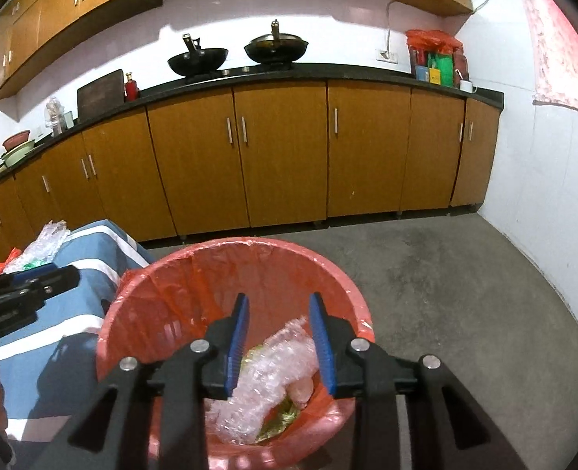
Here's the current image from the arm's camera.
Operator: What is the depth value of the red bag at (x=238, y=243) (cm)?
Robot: 31.8 cm.
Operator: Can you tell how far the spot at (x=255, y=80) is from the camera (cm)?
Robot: 80.3 cm.
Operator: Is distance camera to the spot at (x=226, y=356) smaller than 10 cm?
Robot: Yes.
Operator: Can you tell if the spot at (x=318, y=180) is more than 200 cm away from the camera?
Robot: No.
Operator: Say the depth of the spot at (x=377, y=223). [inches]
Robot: 49.5 in.
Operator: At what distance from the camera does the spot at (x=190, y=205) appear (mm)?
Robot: 1065 mm.
